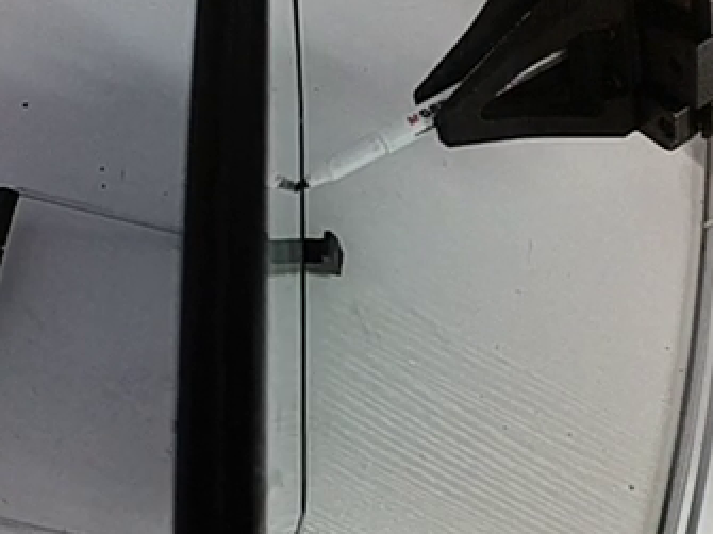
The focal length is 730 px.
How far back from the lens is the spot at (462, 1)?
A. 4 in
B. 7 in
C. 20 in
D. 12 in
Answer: C
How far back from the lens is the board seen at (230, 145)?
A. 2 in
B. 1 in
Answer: A
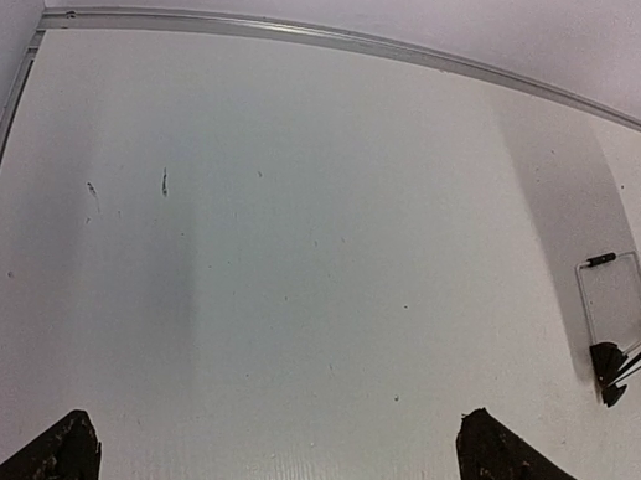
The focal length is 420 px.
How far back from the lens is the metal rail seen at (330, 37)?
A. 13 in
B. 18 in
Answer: B
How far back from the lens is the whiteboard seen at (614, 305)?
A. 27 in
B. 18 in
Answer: B
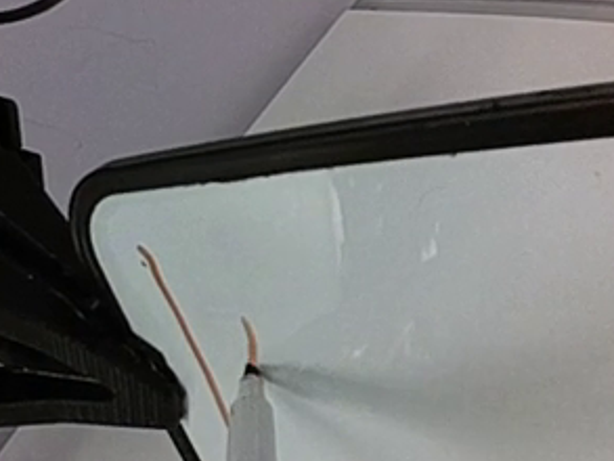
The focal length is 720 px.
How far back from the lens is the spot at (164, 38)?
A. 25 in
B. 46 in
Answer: A
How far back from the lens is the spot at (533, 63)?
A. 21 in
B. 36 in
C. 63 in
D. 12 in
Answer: A
